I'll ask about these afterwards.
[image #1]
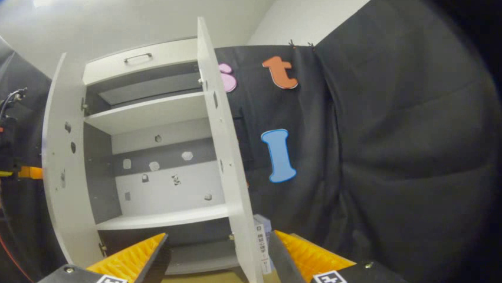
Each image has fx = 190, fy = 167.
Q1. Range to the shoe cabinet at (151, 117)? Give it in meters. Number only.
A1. 0.692

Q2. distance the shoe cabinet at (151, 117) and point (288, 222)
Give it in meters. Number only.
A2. 0.971

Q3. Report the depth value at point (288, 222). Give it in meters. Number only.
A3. 1.011

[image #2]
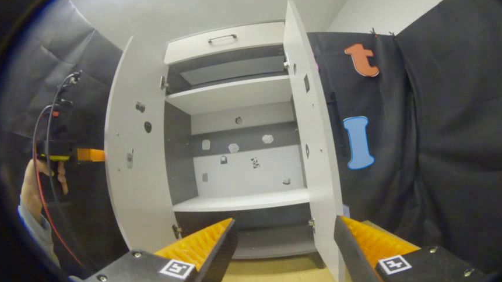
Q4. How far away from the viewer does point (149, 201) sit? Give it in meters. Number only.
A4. 0.477

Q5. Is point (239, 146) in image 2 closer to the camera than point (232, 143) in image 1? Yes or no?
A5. no

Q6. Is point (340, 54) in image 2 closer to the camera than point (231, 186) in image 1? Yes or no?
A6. no

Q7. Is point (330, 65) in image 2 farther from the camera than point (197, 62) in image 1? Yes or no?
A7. yes

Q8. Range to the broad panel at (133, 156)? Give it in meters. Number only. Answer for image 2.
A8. 0.450

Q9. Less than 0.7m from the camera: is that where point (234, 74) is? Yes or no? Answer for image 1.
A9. no

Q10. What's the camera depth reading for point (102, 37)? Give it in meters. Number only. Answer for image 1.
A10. 1.428

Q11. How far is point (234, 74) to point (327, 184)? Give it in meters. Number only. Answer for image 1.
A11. 0.944

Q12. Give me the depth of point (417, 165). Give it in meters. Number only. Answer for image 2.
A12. 0.780

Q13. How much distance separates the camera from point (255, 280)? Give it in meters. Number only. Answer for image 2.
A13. 0.514

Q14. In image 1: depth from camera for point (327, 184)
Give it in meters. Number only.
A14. 1.071

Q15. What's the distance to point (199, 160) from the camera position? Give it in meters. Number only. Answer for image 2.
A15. 0.921

